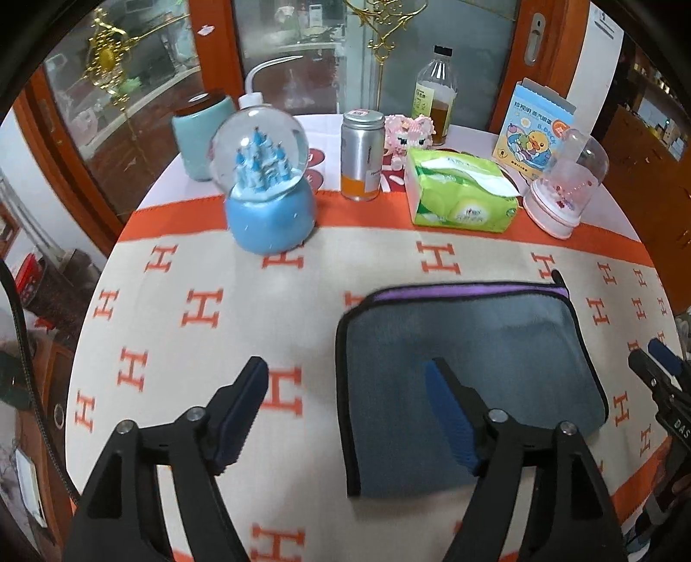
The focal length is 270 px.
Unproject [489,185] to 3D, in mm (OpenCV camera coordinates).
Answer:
(172, -127, 262)

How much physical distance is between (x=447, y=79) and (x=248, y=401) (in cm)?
50.7

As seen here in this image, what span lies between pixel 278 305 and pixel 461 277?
20.1 cm

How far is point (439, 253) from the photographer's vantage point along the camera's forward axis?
0.294m

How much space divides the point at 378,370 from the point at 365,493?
105 millimetres

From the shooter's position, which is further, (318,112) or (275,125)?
(318,112)

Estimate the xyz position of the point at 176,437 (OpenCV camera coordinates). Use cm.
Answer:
(-5.1, 4.4, 6.0)

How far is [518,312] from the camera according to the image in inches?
9.54

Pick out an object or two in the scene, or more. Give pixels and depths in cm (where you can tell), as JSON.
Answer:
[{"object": "teal cup", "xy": [196, 138], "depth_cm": 30.1}, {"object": "pink-based clear dome ornament", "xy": [565, 186]}, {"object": "blue cartoon-duck carton", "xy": [533, 129], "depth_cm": 32.6}]

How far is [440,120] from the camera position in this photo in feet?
1.235

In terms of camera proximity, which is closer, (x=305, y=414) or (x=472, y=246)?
(x=305, y=414)

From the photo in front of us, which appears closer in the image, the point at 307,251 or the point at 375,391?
the point at 375,391

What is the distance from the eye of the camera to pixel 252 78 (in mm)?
251

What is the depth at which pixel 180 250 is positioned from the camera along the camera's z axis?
0.972 ft

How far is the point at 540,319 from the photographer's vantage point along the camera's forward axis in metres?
0.236

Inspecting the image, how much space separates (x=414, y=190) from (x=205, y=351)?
0.963ft

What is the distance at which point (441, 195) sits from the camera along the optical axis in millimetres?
268

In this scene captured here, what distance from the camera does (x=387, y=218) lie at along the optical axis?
321 millimetres
